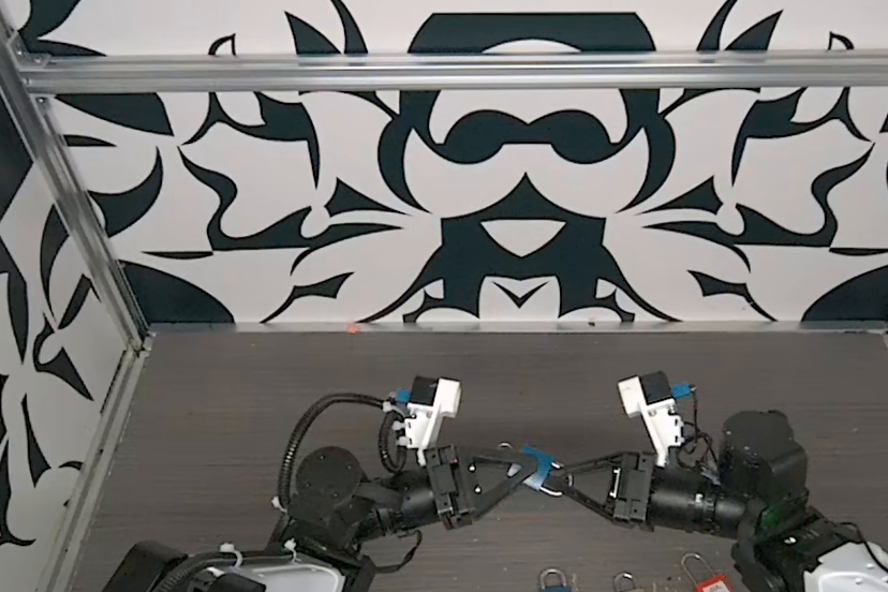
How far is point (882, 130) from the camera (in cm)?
103.7
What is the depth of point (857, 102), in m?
1.011
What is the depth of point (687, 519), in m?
0.721
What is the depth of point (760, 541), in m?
0.685
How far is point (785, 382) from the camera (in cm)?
122.5
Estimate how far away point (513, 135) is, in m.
1.019
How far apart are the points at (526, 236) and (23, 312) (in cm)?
66.3
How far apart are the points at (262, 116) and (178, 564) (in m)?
0.671
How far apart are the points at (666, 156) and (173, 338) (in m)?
0.783
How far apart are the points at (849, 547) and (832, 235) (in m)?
0.677
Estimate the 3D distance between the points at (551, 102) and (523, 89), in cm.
3.9
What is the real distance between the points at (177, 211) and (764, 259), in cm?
84.5
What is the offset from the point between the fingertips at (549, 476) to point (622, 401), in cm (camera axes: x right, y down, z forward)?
6.7, -7.2, -1.7
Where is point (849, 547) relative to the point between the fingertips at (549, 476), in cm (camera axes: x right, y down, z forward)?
22.3, 4.4, -14.6
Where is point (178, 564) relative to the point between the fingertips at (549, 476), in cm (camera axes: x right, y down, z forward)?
-26.8, 4.1, -23.6
